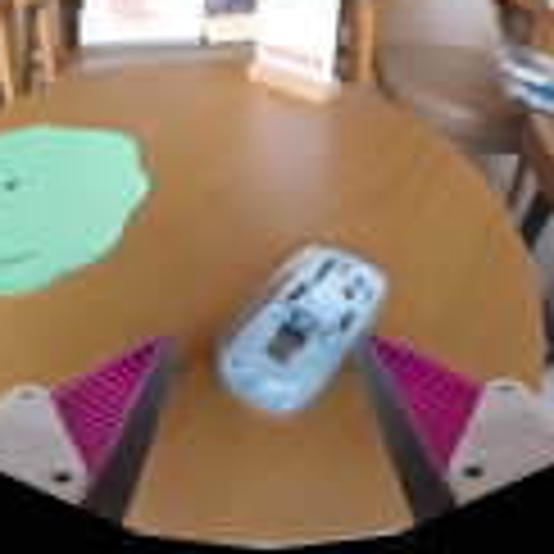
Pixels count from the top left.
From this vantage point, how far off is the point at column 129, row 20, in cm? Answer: 73.8
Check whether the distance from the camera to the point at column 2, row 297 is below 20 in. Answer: Yes
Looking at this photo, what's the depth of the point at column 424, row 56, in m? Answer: 0.797
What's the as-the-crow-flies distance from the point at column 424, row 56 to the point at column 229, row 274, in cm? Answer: 84.2
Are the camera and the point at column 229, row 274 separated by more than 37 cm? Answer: No
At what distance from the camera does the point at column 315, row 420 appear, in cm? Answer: 19.7
